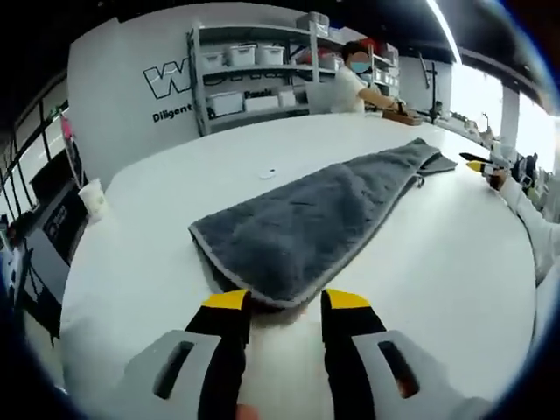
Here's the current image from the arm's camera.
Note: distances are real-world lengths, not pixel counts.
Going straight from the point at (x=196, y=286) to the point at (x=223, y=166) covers 0.32m.
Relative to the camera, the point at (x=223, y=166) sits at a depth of 0.43m.
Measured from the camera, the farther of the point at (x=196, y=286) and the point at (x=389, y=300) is the point at (x=196, y=286).
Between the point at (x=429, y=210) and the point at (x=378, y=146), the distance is 0.34m.
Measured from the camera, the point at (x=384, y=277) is 0.16m away.
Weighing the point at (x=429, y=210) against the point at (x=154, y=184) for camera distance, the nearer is the point at (x=429, y=210).
